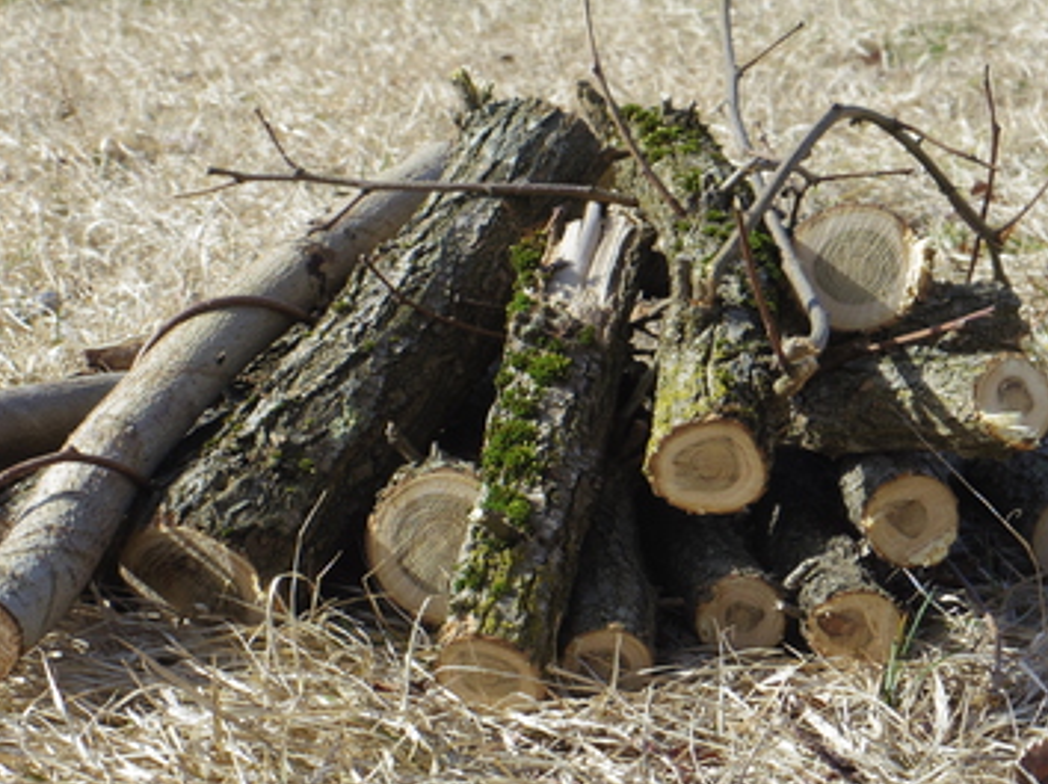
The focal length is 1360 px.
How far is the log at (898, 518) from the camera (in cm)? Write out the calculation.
Endpoints: (845, 509), (958, 509)
Physical size: about 25.2 cm
Size in the image = 958 - 845 = 113 px
Distance = focal length * physical size / size in the image = 1360 * 25.2 / 113 = 303.3 cm
